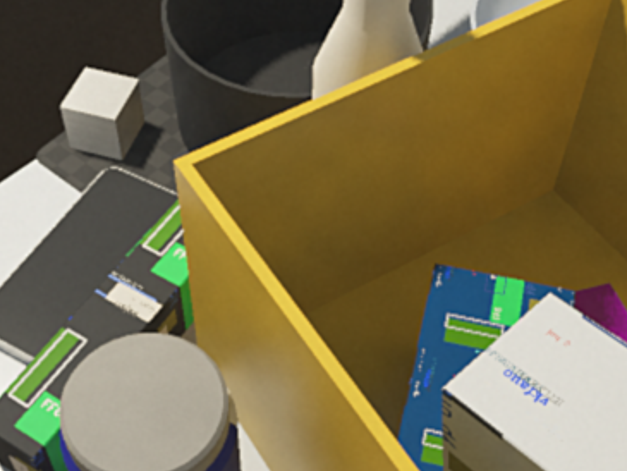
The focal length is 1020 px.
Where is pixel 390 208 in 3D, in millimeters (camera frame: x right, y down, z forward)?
(42, -15, 575)

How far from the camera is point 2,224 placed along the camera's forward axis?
0.648 m

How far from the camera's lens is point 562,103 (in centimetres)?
59.9

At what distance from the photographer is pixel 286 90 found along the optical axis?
72.2 centimetres

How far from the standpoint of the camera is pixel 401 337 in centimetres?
59.7

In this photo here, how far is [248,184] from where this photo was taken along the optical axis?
0.487 m

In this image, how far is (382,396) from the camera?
572mm

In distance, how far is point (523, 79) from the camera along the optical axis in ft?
1.829

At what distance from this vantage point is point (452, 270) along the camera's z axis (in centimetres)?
53.4

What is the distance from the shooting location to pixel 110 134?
66.6 cm

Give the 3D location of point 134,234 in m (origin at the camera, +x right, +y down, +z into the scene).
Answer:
(-0.112, -0.001, 0.633)
